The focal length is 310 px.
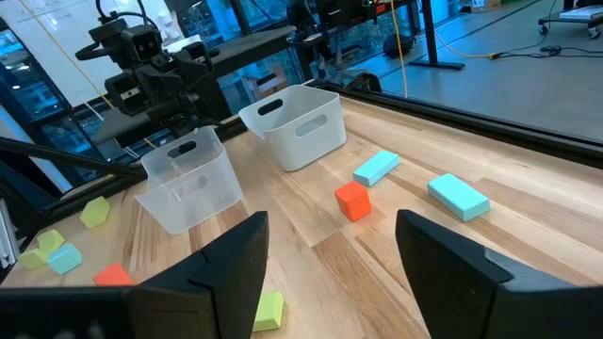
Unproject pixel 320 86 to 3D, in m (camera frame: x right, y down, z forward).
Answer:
(0.035, -0.225, 0.820)

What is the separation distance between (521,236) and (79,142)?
414.1cm

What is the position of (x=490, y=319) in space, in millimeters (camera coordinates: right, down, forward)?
(36, 30, 60)

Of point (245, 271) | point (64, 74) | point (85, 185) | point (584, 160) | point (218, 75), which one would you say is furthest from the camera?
point (64, 74)

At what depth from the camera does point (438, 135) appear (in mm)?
449

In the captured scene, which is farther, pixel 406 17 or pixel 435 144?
pixel 406 17

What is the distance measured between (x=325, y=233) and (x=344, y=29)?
2.572 m

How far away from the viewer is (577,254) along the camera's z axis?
0.770 feet

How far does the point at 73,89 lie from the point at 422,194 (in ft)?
11.998

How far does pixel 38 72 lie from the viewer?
2.945m

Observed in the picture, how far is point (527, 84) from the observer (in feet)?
7.814

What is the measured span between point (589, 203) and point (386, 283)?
0.637 feet

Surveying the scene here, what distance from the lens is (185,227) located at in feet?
1.499

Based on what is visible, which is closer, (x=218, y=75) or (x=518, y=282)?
(x=518, y=282)

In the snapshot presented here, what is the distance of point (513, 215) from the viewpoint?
28.5 cm

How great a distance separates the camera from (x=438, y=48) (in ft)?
12.570

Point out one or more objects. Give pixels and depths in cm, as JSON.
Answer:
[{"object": "red cube", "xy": [352, 200], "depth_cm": 34.1}]

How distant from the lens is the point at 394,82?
3400 millimetres
